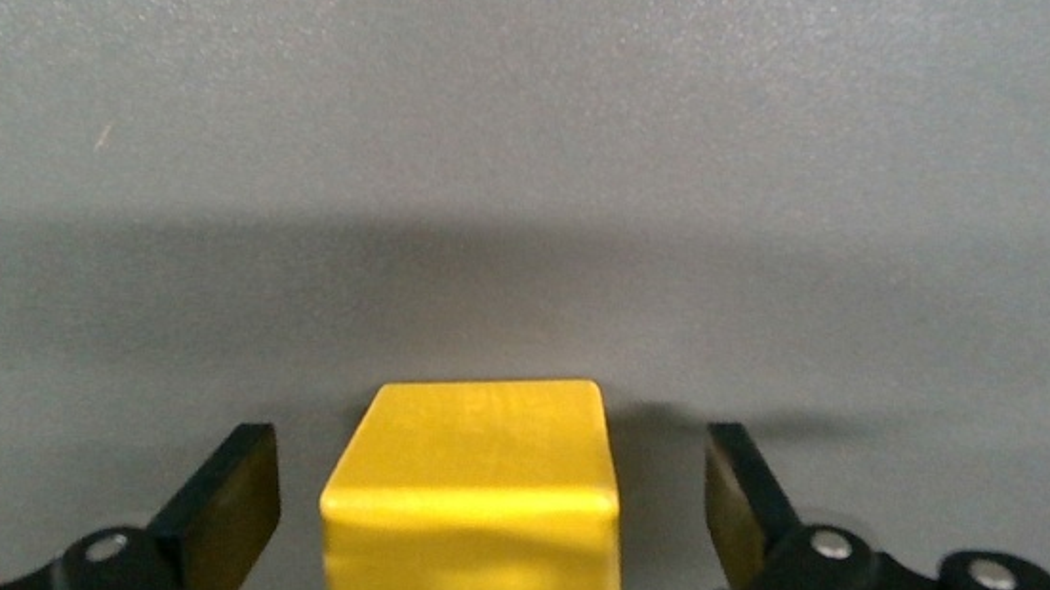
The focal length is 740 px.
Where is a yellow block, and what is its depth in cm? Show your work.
Location: (471, 491)
Edge pixels: (323, 515), (618, 511)
Size in the image = √((618 - 323)² + (515 - 511)²) = 295 px
Physical size ≈ 4.5 cm
Depth = focal length × physical size / size in the image = 740 × 4.5 / 295 = 11.3 cm
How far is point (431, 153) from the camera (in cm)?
16.2
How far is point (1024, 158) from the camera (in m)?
0.162
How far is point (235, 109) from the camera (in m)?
0.161
